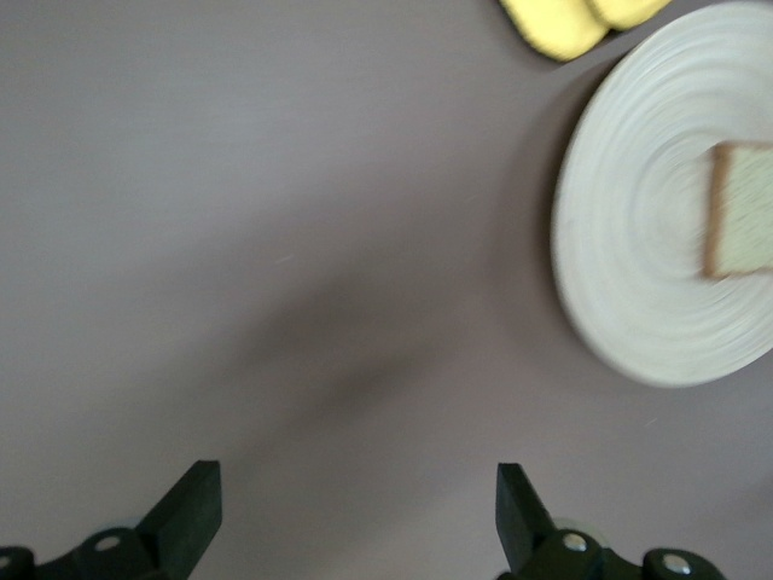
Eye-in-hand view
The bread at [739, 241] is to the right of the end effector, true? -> Yep
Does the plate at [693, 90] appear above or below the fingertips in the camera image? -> Above
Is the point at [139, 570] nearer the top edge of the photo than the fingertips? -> Nope
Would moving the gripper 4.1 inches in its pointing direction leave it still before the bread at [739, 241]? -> Yep
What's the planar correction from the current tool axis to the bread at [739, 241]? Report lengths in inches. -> right: 12.5 and up: 3.5
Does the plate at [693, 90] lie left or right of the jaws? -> right
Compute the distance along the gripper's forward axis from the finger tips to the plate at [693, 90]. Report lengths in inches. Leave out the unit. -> 8.9
